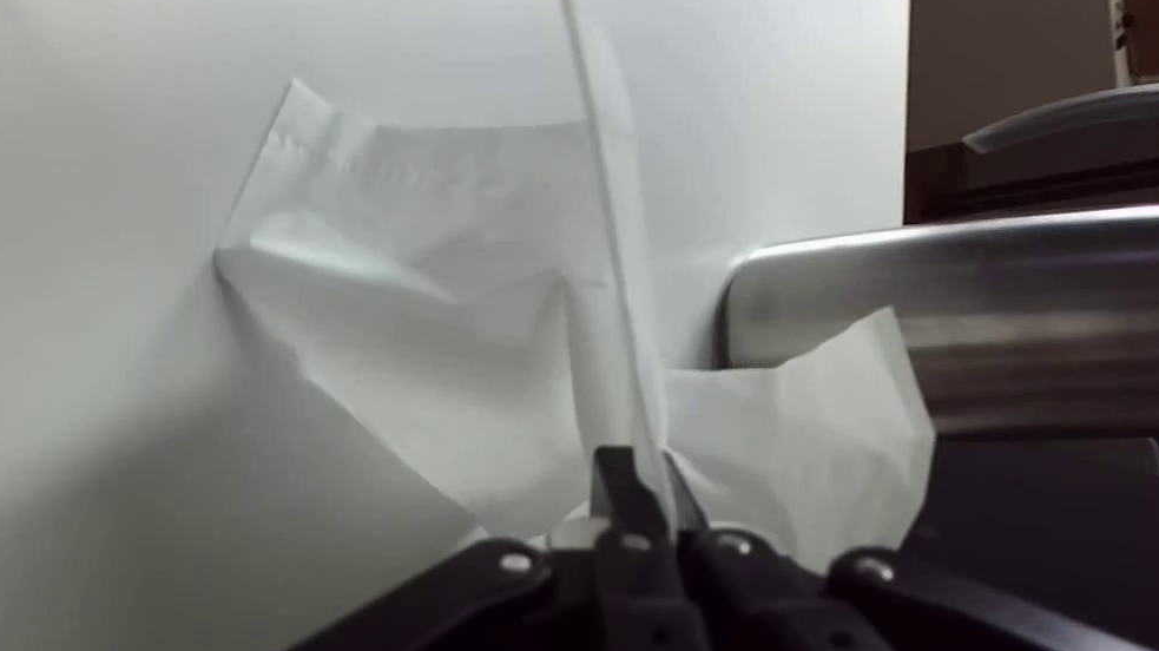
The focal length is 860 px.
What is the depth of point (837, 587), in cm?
12.1
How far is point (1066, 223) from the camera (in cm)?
33.5
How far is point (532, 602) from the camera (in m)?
0.117
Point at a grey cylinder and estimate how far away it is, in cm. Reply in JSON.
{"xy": [1060, 306], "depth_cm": 31.7}
